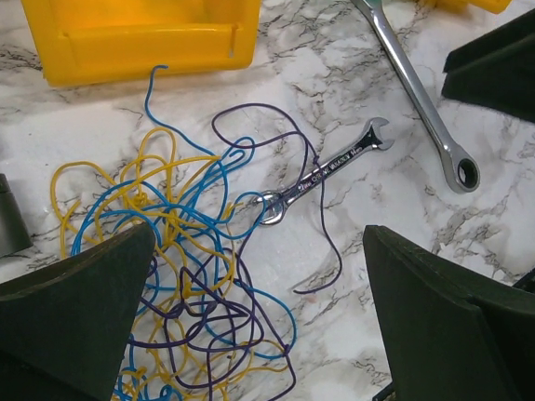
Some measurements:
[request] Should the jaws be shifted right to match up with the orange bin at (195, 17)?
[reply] No.
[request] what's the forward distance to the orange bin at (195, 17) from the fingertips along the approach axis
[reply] About 17.7 centimeters.
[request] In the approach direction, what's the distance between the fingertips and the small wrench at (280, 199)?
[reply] About 8.2 centimeters.
